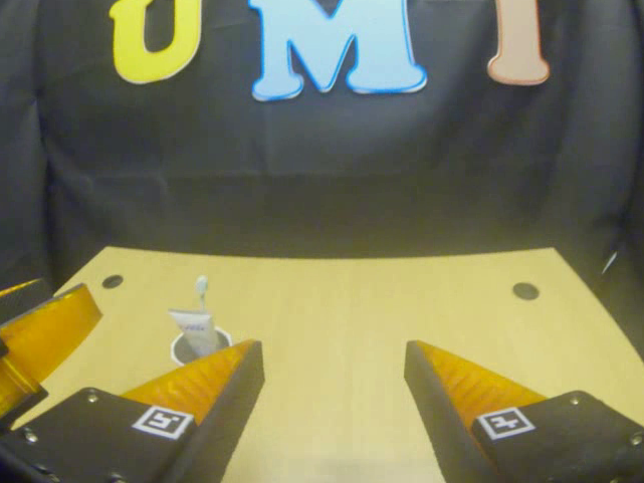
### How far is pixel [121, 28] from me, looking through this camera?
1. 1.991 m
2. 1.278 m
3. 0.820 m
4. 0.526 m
4

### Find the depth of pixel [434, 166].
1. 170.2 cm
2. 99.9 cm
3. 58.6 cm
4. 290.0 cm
3

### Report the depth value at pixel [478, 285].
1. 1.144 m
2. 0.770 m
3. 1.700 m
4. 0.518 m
4

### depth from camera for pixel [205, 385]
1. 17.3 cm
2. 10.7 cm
2

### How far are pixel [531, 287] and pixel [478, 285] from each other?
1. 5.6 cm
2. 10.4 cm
2

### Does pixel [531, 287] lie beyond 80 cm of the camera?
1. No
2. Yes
1

